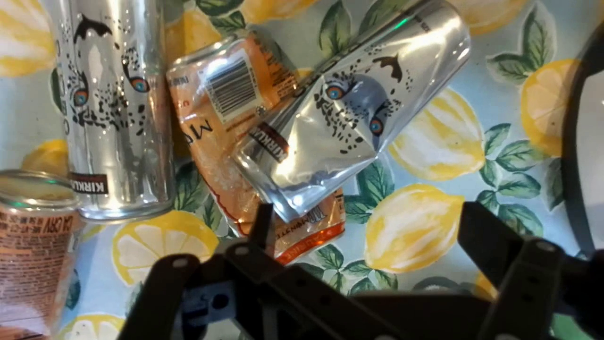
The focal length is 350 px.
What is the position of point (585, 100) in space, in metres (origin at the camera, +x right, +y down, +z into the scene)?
(0.198, -0.051, 0.244)

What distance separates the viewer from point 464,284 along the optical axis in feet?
0.917

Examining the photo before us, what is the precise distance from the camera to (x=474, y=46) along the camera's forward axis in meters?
0.252

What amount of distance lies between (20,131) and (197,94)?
5.34 inches

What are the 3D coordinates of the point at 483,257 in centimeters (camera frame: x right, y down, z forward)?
(7.2, 3.4, 13.9)

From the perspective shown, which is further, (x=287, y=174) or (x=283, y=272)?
(x=287, y=174)

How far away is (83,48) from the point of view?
0.178 meters

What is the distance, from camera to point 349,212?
264mm

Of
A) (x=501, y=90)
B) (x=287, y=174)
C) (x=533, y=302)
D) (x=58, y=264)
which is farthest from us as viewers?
(x=501, y=90)

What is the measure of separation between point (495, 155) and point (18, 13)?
344mm

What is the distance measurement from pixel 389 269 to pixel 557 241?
140 mm

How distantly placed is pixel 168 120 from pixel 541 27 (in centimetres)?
27.1

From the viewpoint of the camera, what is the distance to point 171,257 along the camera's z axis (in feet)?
0.352

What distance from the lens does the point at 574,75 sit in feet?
0.860

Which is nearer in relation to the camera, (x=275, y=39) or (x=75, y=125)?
(x=75, y=125)

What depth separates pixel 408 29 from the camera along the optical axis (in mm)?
187

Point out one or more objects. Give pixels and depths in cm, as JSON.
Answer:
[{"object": "smoother silver can", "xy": [118, 113], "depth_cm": 18.6}, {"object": "crushed orange metal can", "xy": [231, 124], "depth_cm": 21.0}, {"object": "light-blue tablecloth", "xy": [500, 109], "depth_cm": 26.1}, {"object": "copper-orange can", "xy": [32, 265], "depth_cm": 20.6}]

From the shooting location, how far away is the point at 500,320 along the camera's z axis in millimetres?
75
